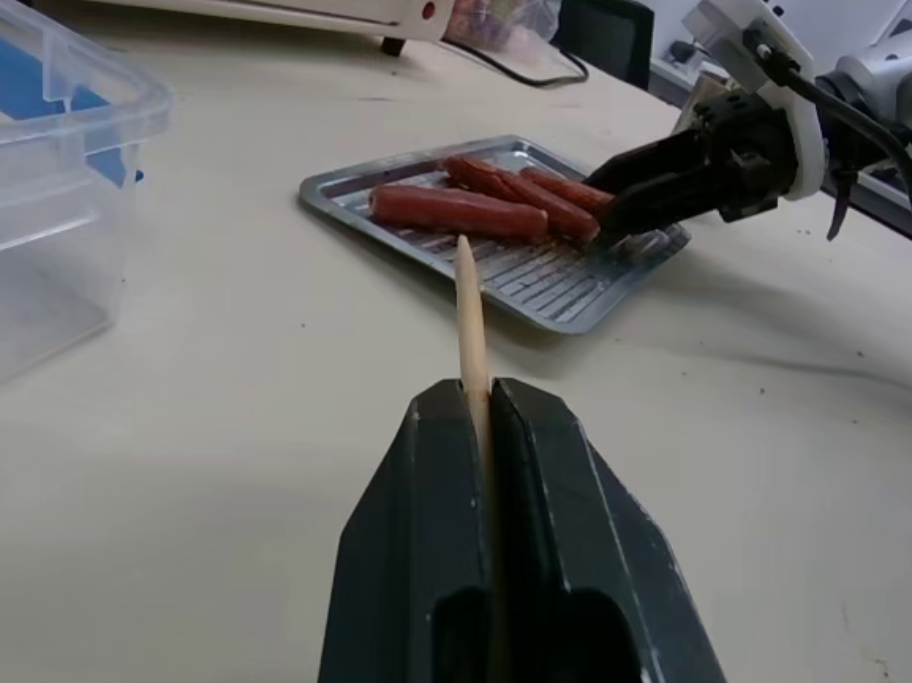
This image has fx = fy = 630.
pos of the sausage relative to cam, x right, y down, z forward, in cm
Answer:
[1.2, -7.3, 29.6]
